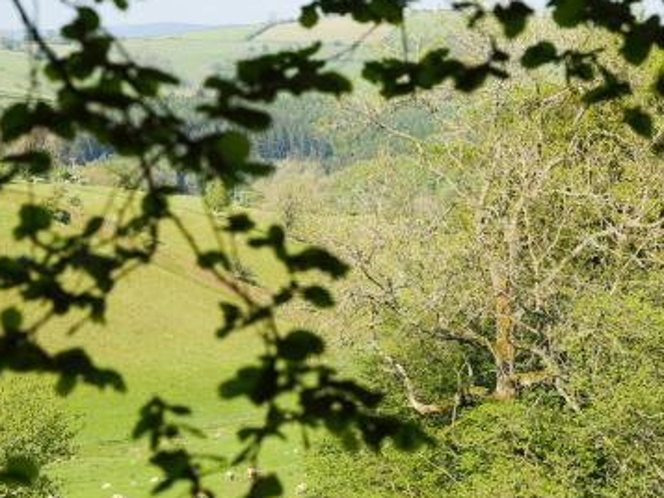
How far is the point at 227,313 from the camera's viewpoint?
199 inches

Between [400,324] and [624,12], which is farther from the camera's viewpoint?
[400,324]

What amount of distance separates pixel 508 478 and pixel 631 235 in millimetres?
11791

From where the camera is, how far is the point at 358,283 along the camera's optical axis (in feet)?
117

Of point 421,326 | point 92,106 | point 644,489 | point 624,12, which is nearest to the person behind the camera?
point 92,106

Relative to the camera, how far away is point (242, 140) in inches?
184

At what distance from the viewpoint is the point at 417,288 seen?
35955mm

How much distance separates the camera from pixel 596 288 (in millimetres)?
32905

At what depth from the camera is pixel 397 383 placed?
1518 inches

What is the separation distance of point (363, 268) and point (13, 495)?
9.76 meters

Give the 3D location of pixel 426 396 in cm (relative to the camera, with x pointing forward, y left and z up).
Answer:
(3921, -255, -397)

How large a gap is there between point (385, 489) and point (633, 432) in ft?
43.2

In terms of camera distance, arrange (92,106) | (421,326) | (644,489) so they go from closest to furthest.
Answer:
1. (92,106)
2. (644,489)
3. (421,326)

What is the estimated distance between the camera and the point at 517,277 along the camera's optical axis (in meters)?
36.0

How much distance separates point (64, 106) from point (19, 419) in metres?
30.7

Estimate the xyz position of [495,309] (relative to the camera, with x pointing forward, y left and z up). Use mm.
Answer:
(36372, -4064, -1504)

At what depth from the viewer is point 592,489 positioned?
83.0ft

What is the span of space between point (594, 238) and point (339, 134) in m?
6.88

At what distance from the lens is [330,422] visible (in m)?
5.16

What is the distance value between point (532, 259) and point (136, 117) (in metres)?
31.1

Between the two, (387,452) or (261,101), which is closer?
(261,101)

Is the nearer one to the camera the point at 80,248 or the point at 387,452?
the point at 80,248

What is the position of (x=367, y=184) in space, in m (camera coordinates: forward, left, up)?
(38.33, -0.92, 1.67)
